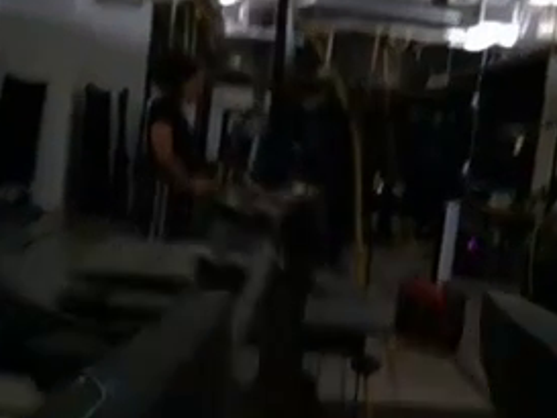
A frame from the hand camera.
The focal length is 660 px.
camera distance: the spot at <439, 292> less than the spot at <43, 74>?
Yes.

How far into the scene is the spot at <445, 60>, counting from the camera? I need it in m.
5.21

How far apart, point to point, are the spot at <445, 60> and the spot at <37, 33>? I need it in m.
3.16

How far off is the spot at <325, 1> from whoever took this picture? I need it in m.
5.08

